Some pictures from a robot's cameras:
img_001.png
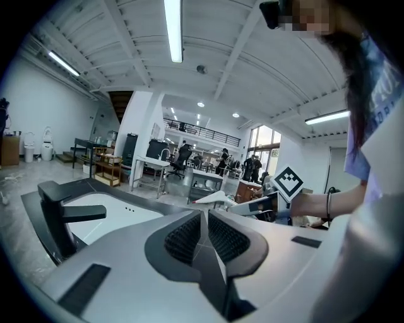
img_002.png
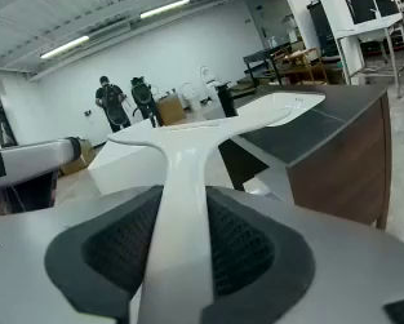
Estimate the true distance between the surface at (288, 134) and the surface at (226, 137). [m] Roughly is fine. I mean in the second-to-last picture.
3.6 m.
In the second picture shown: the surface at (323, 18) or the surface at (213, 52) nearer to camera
The surface at (323, 18).
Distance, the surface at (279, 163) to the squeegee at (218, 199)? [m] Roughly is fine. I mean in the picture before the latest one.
5.2 m.
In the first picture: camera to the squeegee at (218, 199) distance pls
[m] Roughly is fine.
0.3 m.
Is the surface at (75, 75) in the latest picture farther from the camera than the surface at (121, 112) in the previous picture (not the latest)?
Yes.
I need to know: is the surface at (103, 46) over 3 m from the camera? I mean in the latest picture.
Yes.
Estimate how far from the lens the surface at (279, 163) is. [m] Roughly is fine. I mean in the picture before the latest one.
3.9 m.
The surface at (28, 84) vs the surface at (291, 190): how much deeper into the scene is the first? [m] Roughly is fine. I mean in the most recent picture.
3.4 m.
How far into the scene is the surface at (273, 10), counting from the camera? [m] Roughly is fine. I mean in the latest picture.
4.6 m.
